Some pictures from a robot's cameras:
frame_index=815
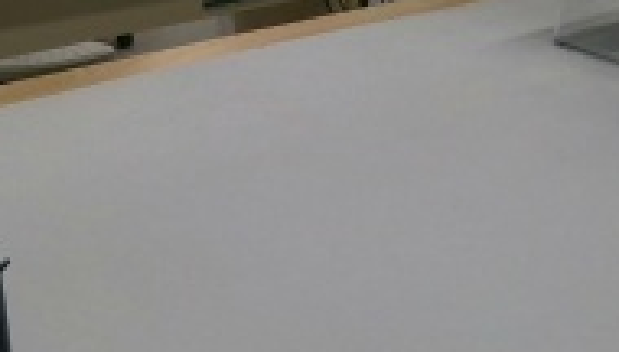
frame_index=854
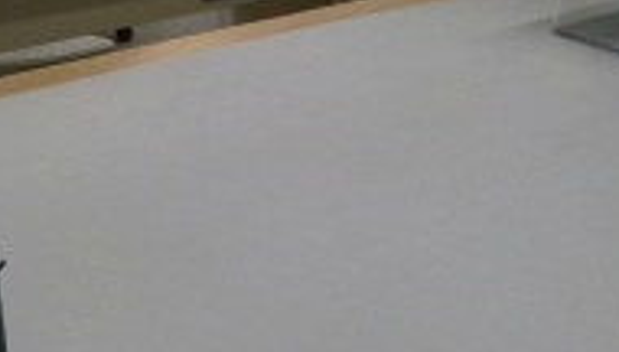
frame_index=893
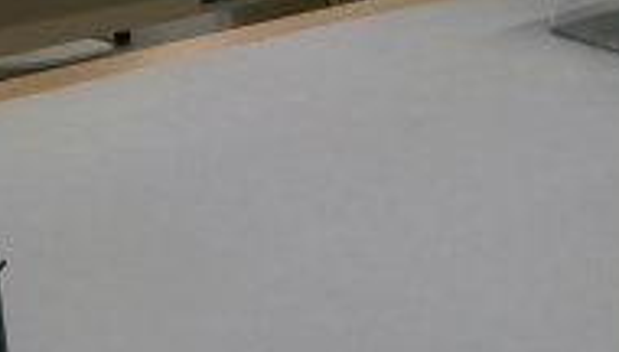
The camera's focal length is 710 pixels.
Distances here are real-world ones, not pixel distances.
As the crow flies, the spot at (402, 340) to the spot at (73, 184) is 6.7 inches.
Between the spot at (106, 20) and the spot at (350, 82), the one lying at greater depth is the spot at (106, 20).
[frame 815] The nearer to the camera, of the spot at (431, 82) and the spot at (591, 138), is the spot at (591, 138).
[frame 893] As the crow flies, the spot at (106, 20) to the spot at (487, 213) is 52.7 inches.
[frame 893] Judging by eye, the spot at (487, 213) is 11.2 inches from the camera.
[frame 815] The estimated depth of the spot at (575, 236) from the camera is 10.8 inches.
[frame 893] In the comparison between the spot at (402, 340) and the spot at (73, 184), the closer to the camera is the spot at (402, 340).
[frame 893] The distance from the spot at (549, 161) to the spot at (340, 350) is 6.1 inches.
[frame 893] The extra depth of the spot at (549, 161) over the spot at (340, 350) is 4.2 inches.
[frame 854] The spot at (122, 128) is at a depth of 14.1 inches.
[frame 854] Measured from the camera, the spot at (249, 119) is 14.4 inches away.
